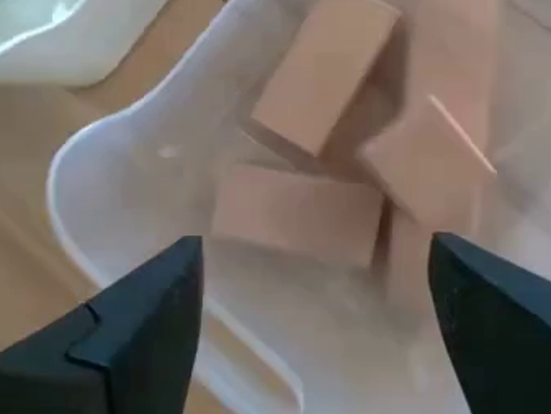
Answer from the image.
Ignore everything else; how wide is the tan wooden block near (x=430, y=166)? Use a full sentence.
The estimated width of the tan wooden block near (x=430, y=166) is 29 mm.
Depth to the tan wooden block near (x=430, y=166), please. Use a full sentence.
The z-distance from the camera to the tan wooden block near (x=430, y=166) is 160 mm.
